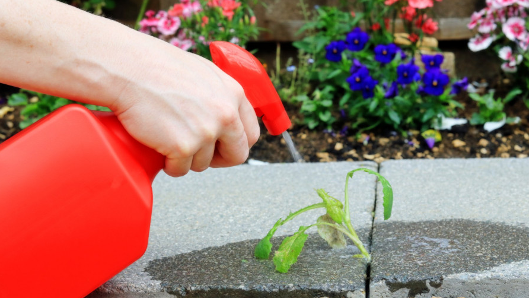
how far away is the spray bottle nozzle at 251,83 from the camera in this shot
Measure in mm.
634 millimetres.

